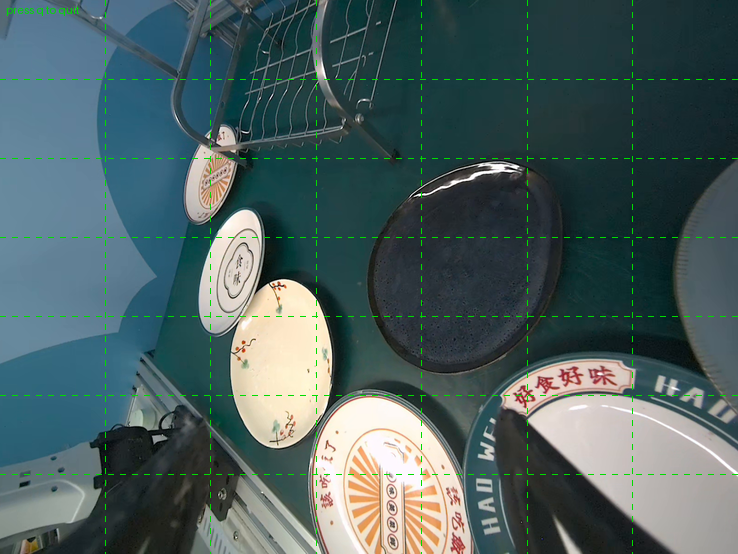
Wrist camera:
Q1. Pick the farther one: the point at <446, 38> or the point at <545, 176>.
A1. I think the point at <446, 38>.

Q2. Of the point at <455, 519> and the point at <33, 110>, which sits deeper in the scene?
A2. The point at <33, 110>, I'd say.

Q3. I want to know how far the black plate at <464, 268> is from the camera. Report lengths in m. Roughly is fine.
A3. It's roughly 0.30 meters from the lens.

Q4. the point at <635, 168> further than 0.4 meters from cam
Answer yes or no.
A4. No.

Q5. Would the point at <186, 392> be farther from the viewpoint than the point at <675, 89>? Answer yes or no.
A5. Yes.

